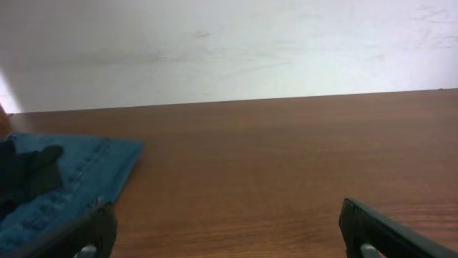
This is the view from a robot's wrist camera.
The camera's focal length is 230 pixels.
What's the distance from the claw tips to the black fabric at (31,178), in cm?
32.3 centimeters
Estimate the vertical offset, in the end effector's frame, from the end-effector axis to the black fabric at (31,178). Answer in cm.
11.4 centimeters down
